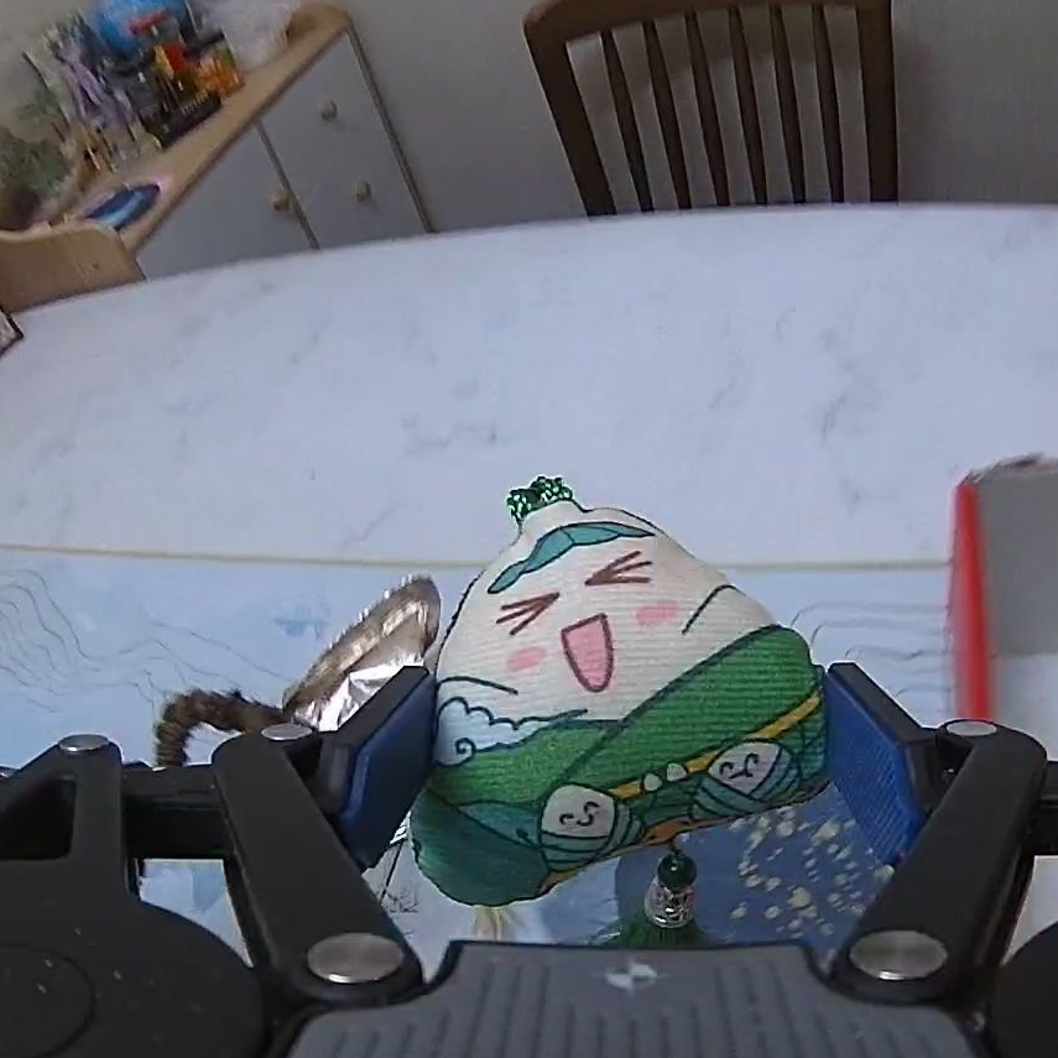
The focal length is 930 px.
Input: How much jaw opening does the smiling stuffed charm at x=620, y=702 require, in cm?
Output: roughly 5.4 cm
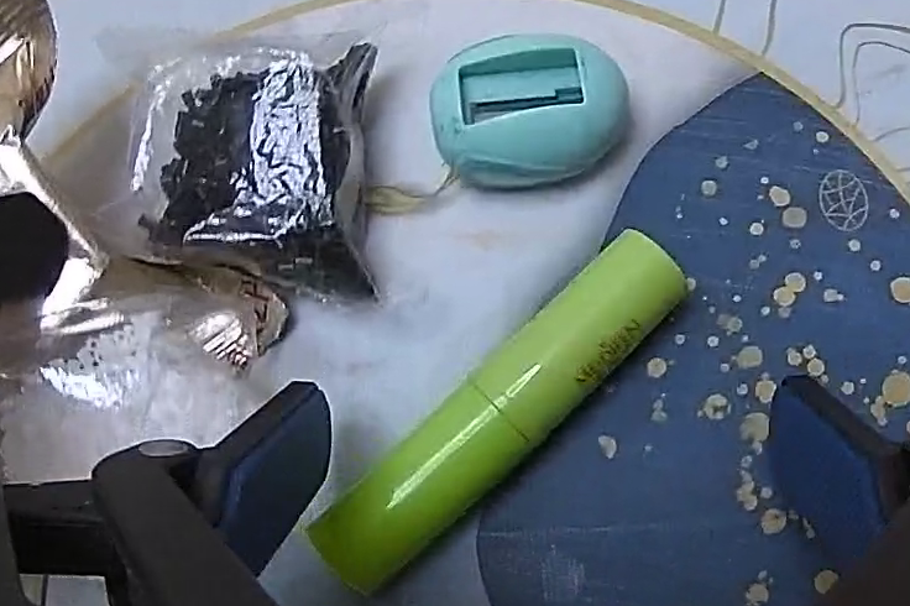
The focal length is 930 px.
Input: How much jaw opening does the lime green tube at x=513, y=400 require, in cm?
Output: roughly 1.7 cm
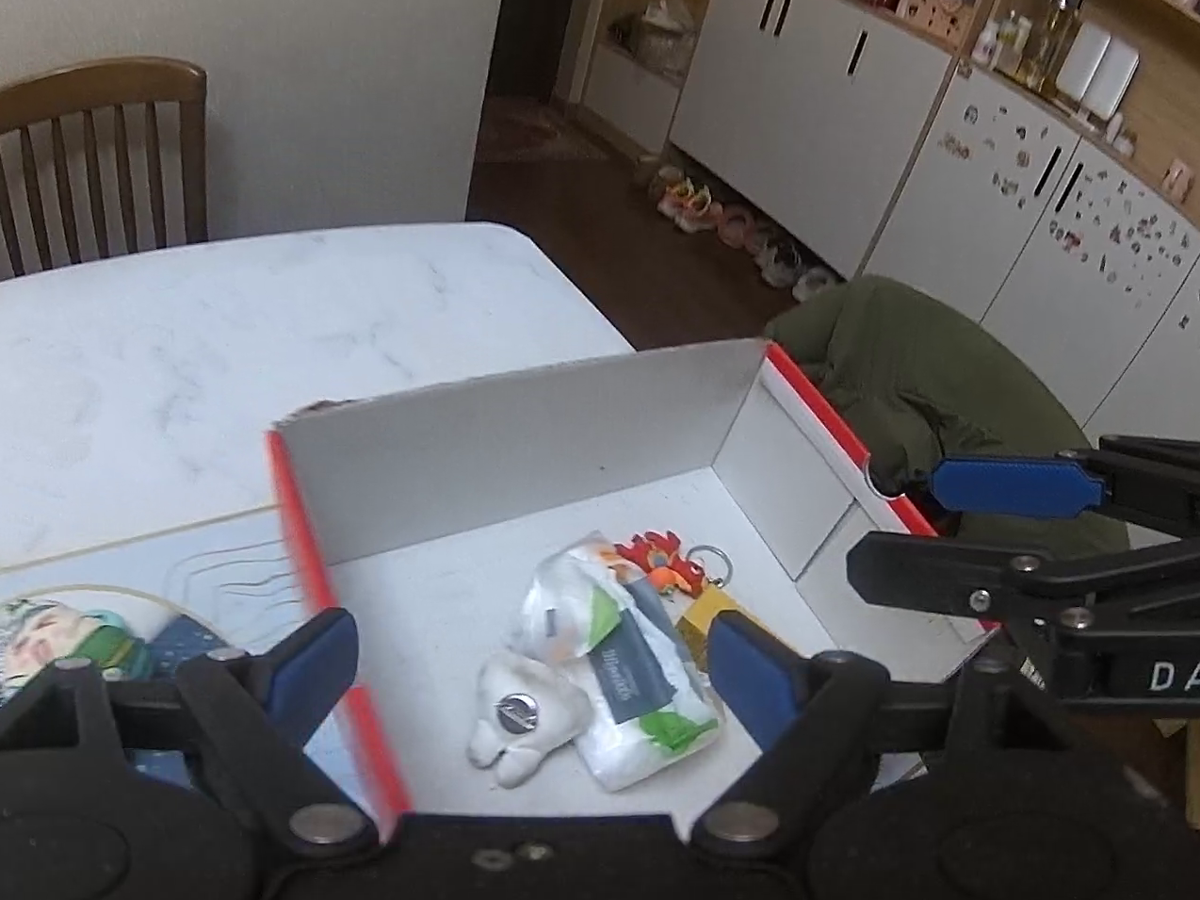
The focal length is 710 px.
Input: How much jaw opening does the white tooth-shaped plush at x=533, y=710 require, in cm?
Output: roughly 4.4 cm
